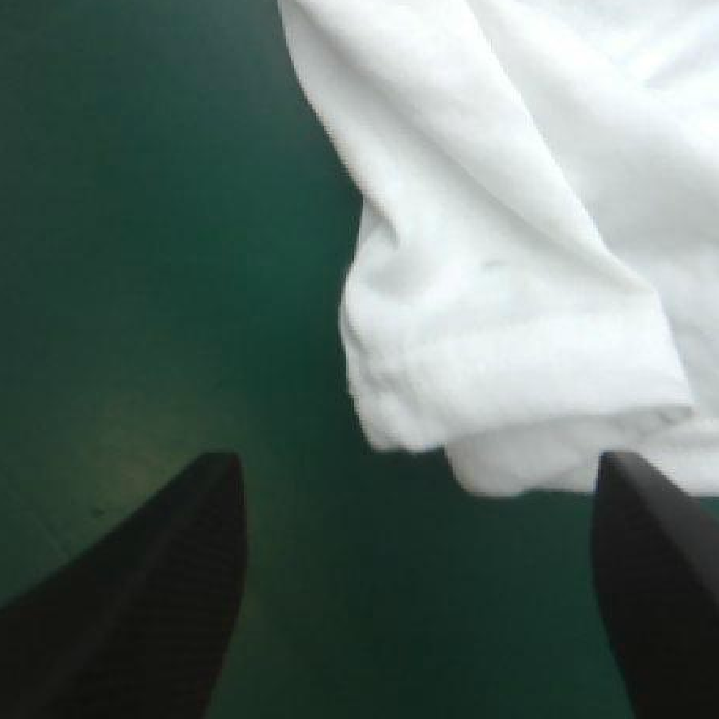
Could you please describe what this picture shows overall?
A crumpled white piece of fabric, with a stitched hem along its lower edge, fills the upper right of the view. It rests on a plain dark green surface. The two dark, tapered fingers of a gripper reach in from the lower left and lower right.
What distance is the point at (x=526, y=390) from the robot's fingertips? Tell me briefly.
4.3 centimeters, roughly.
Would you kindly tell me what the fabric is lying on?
The fabric is lying on a dark green surface.
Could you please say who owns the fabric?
I can't tell from the photo.
